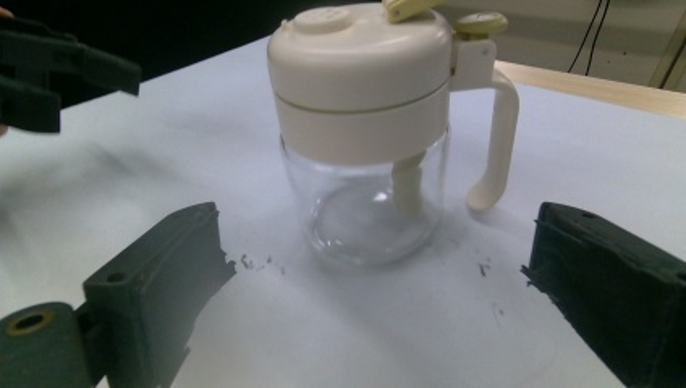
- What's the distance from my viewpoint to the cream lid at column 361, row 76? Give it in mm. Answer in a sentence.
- It's about 124 mm away.
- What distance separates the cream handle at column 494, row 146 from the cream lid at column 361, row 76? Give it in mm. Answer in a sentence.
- I get 95 mm.
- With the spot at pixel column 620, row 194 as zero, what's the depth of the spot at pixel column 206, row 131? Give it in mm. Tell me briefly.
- About 122 mm.
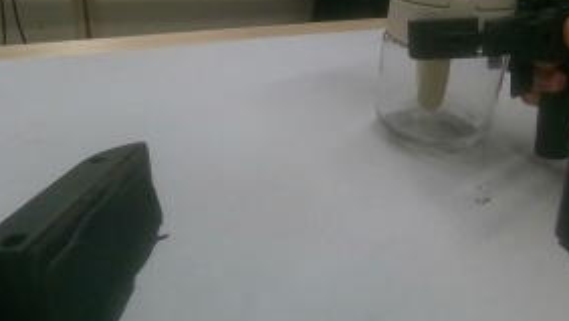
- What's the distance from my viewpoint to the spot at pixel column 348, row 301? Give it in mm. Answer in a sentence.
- It's about 192 mm away.
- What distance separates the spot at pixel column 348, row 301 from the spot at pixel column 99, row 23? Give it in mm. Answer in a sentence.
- I get 1465 mm.
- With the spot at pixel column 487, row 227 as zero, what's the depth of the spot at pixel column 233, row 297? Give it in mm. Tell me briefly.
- About -55 mm.
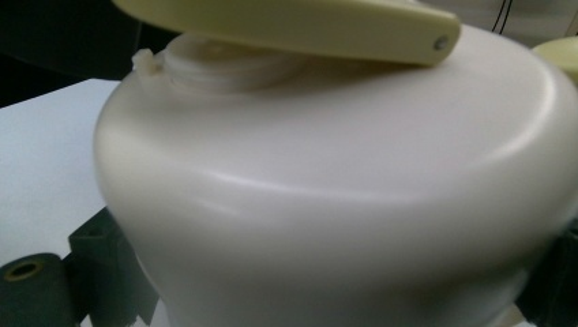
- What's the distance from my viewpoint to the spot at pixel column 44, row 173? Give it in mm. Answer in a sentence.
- It's about 224 mm away.
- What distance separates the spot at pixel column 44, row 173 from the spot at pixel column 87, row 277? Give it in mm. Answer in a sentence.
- I get 204 mm.
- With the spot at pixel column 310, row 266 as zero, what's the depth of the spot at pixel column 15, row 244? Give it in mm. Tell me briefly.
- About 123 mm.
